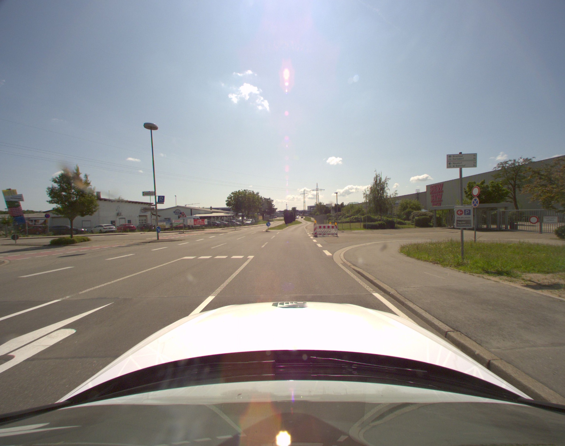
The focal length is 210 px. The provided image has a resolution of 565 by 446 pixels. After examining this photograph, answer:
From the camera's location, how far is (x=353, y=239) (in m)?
16.2

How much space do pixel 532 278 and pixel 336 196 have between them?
82.9 feet

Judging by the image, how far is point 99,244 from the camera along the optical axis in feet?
59.9

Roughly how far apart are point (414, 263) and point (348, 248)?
4674 millimetres

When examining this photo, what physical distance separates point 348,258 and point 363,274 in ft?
8.21

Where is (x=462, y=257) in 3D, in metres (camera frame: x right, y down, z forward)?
(5.77, 1.15, 6.91)

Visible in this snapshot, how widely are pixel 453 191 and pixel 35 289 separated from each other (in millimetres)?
85186

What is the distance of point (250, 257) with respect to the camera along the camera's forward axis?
8.90m

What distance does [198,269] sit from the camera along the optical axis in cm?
691

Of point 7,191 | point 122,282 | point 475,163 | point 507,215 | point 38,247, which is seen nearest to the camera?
point 122,282

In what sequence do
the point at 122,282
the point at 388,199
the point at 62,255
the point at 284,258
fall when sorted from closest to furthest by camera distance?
the point at 122,282 → the point at 284,258 → the point at 62,255 → the point at 388,199

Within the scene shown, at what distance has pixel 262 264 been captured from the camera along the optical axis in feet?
24.8

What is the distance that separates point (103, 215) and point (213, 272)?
4349 centimetres

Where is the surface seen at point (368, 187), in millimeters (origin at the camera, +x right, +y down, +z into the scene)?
(13453, -5613, 34782)

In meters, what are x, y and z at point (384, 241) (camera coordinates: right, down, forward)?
(6.59, 1.34, 14.18)

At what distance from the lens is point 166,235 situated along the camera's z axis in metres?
24.6

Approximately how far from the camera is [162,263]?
806 centimetres

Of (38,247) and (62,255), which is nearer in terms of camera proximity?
(62,255)

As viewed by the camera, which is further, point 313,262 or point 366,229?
point 366,229

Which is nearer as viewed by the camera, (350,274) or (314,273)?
(350,274)

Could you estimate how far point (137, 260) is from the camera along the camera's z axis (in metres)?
8.89

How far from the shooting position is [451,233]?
1961 centimetres

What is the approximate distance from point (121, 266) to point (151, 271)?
1918 mm
